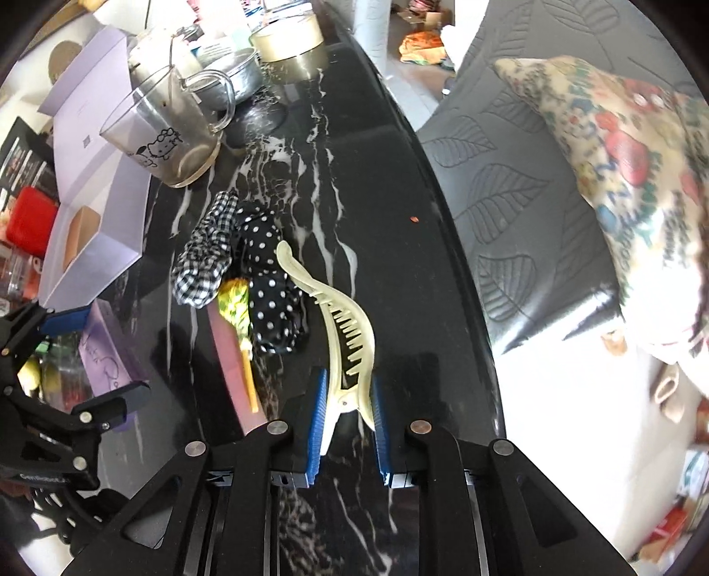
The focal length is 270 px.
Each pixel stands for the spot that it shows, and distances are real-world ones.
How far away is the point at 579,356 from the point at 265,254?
362mm

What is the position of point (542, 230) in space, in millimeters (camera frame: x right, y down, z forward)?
(196, -73, 218)

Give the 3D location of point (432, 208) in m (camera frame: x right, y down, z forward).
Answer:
(0.054, -0.060, 0.163)

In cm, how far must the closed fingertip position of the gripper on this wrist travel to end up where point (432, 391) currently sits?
4.6

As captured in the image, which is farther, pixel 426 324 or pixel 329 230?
pixel 329 230

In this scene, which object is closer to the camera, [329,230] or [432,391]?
[432,391]

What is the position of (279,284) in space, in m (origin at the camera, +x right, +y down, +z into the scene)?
(-0.037, -0.010, 0.144)

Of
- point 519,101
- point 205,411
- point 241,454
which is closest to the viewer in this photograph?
point 241,454

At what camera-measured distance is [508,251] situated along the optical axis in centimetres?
26.7

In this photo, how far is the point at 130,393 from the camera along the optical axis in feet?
0.353

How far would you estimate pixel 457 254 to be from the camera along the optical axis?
155 mm

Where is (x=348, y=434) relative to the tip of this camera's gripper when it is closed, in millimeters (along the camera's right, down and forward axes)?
(-1, 36, 9)

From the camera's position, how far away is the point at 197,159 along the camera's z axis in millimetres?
197

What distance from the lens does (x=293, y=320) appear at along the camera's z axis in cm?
14.6

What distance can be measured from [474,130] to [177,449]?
46.8cm

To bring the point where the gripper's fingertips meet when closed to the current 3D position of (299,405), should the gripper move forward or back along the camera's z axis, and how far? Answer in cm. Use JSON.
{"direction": "back", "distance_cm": 3.9}

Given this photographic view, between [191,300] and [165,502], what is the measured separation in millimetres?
105

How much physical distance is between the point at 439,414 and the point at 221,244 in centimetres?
16.2

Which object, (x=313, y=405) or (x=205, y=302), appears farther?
(x=205, y=302)

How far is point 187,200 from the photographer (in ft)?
0.700

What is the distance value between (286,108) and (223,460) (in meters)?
0.292

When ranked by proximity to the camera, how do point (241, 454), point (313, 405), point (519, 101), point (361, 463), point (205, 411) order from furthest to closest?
point (519, 101) > point (205, 411) > point (361, 463) > point (313, 405) > point (241, 454)

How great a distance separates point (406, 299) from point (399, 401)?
73 millimetres

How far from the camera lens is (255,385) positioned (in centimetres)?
15.5

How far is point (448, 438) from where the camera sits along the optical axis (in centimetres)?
6.8

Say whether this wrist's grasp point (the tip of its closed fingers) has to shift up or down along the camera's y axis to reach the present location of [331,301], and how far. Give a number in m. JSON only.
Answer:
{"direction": "up", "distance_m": 0.037}

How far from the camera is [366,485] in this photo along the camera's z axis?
0.128 m
